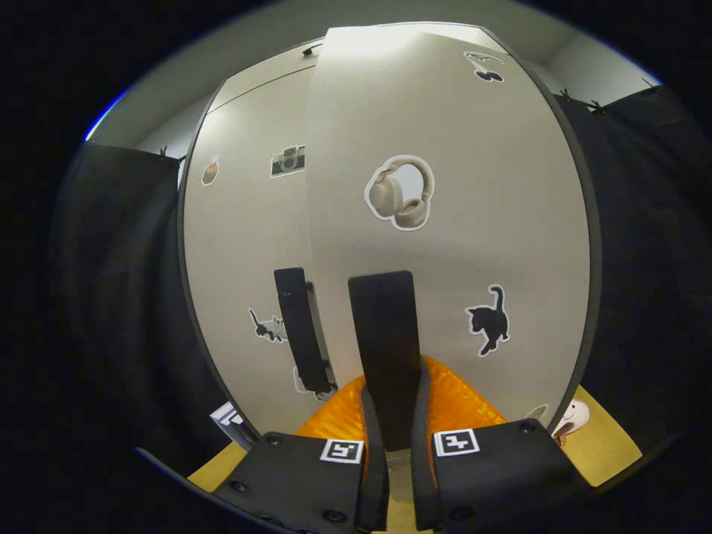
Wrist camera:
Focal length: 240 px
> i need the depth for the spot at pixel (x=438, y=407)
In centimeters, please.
8.1cm
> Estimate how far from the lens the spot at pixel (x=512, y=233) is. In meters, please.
0.140m
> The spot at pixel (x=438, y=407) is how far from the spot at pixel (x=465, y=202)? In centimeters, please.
13.9cm
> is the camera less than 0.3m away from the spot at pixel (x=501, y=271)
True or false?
True
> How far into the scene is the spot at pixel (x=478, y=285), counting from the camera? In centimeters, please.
14.7cm
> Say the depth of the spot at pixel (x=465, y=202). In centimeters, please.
14.1cm
